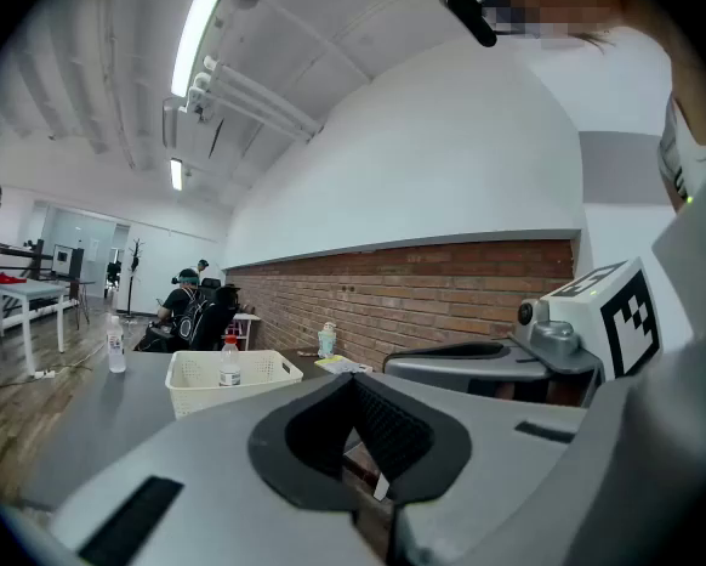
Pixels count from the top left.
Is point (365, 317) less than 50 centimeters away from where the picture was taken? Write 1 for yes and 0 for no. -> 0
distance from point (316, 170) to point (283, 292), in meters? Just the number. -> 1.209
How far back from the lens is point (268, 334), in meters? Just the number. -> 1.903
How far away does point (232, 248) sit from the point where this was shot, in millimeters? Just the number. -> 3475
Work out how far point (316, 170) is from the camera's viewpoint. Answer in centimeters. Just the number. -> 148.7
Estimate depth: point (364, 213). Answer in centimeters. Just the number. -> 100.6
